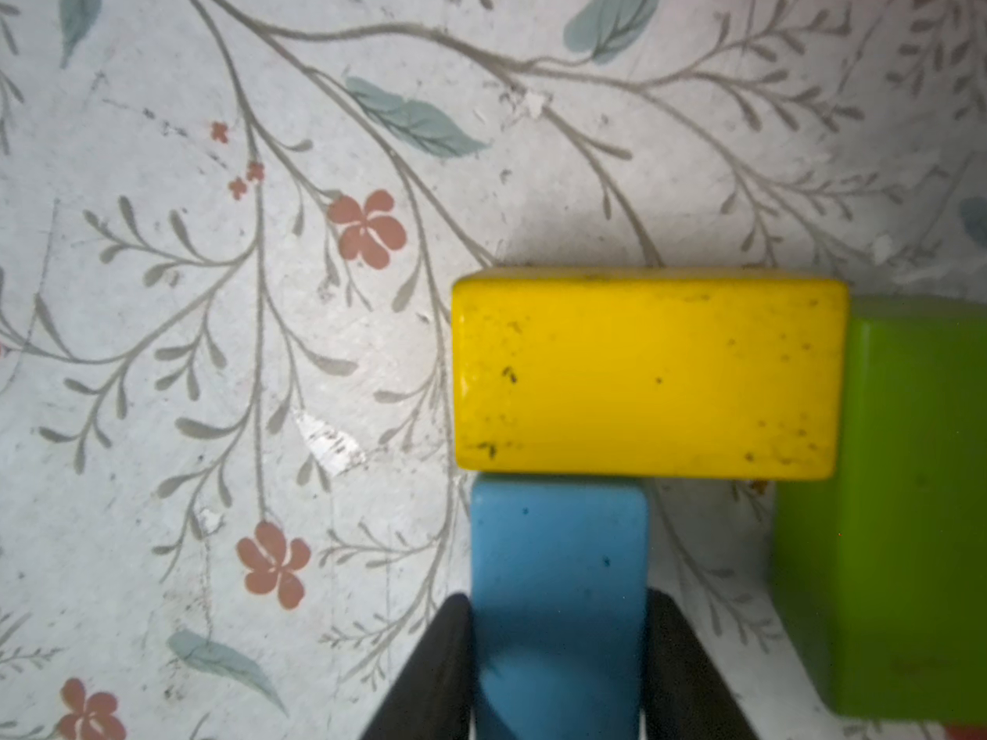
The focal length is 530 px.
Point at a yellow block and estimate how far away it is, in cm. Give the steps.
Location: (647, 375)
Endpoints: (452, 366), (843, 378)
Size in pixels = √((843 − 452)² + (378 − 366)²) = 391 px
Physical size ≈ 5.7 cm
Depth = focal length × physical size / size in pixels = 530 × 5.7 / 391 = 7.7 cm
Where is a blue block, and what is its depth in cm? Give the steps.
Location: (558, 549)
Endpoints: (473, 639), (644, 643)
Size in pixels = √((644 − 473)² + (643 − 639)²) = 171 px
Physical size ≈ 2.7 cm
Depth = focal length × physical size / size in pixels = 530 × 2.7 / 171 = 8.4 cm
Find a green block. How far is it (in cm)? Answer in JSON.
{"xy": [924, 517], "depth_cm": 7.7}
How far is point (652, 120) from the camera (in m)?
0.100
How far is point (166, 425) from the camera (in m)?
0.114
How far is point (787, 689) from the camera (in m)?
0.115
